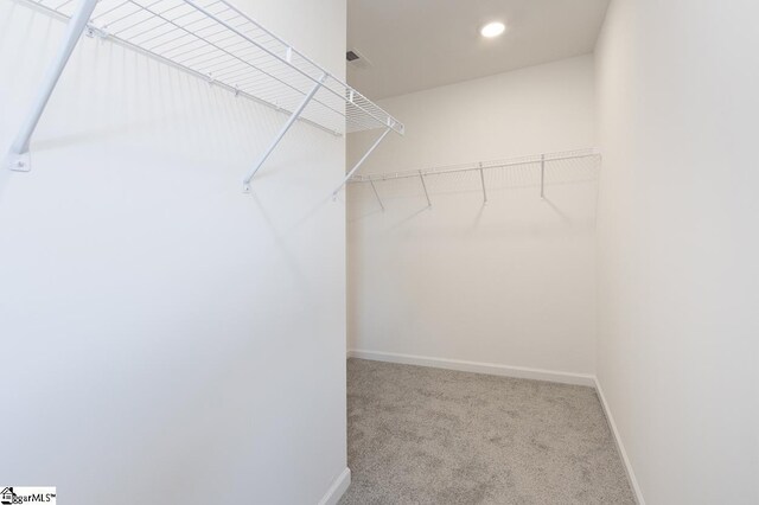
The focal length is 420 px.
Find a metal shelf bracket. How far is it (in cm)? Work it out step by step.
Location: (362, 162)
Endpoints: (336, 198), (390, 126)
Apparent size = sqrt((390 - 336)**2 + (198 - 126)**2) = 90 px
Real size ~ 36.4 cm
Distance from the camera = focal length * real size / apparent size = 420 * 36.4 / 90 = 169.9 cm
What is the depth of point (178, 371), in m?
1.176
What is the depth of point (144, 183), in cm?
111.1
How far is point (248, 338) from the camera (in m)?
1.353
